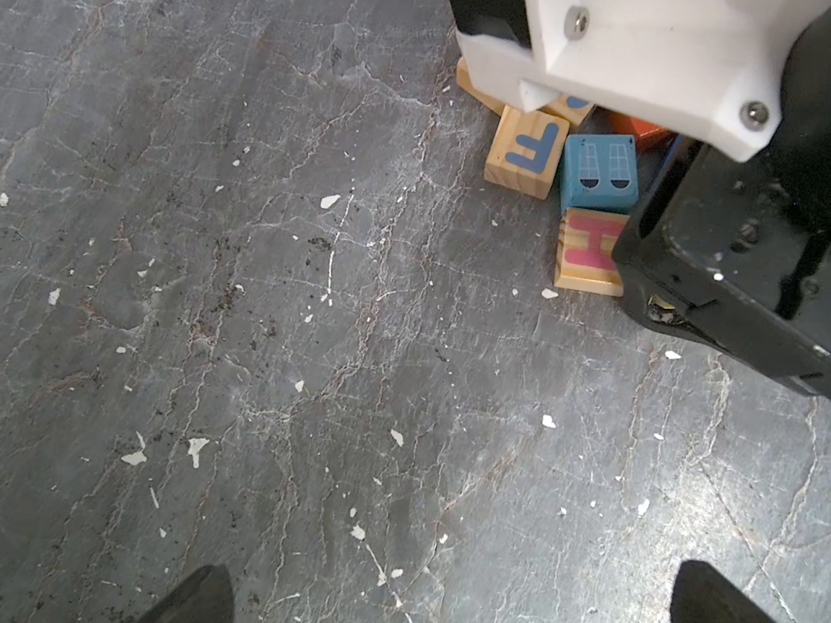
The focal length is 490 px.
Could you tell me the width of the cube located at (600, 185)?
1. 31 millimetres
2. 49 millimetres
1.
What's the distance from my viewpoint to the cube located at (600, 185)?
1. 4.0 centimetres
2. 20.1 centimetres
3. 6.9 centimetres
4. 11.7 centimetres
2.
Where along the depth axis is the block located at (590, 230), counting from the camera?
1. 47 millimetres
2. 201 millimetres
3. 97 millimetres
2.
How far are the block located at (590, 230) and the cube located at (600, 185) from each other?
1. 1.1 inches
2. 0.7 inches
2.
